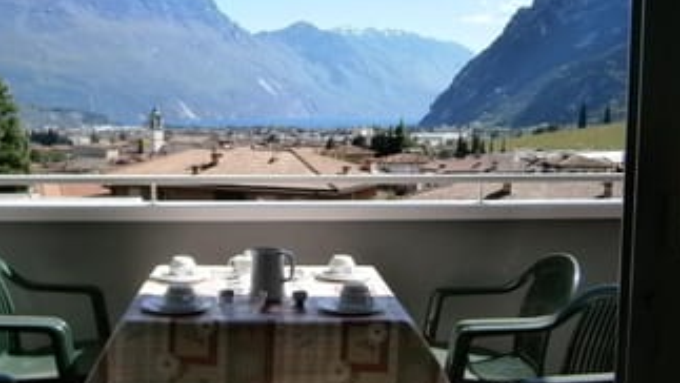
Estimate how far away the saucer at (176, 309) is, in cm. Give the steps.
Edges: (140, 305), (211, 308)
Actual size ≈ 20.7 cm
Size in pixels = √((211 − 140)² + (308 − 305)²) = 71 px
Focal length ≈ 720 px
Depth = focal length × actual size ÷ size in pixels = 720 × 20.7 ÷ 71 = 209.9 cm
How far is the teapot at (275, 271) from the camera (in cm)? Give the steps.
Edges: (272, 246), (272, 303)
Actual size ≈ 17.5 cm
Size in pixels = 303 − 246 = 57 px
Depth = focal length × actual size ÷ size in pixels = 720 × 17.5 ÷ 57 = 221.1 cm
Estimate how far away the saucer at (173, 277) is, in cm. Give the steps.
Edges: (150, 274), (207, 279)
Actual size ≈ 19.8 cm
Size in pixels = √((207 − 150)² + (279 − 274)²) = 57 px
Depth = focal length × actual size ÷ size in pixels = 720 × 19.8 ÷ 57 = 250.1 cm
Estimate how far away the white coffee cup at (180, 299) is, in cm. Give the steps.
Edges: (163, 297), (197, 297)
Actual size ≈ 9.8 cm
Size in pixels = 197 − 163 = 34 px
Depth = focal length × actual size ÷ size in pixels = 720 × 9.8 ÷ 34 = 207.5 cm
